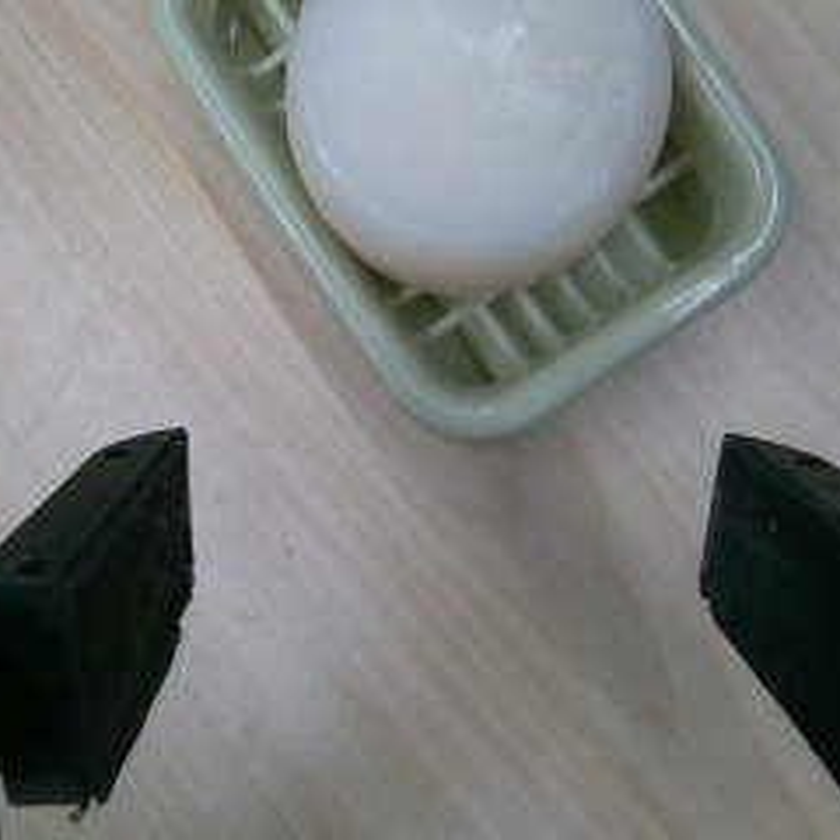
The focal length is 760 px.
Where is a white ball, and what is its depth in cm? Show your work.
Location: (481, 106)
Opposite edges: (292, 147), (656, 147)
Size in pixels = 656 - 292 = 364 px
Actual size ~ 6.0 cm
Depth = focal length * actual size / size in pixels = 760 * 6.0 / 364 = 12.5 cm
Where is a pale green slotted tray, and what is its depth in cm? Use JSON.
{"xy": [484, 358], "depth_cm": 16.0}
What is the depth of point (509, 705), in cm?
17.5
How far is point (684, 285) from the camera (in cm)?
13.9
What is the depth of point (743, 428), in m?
0.168
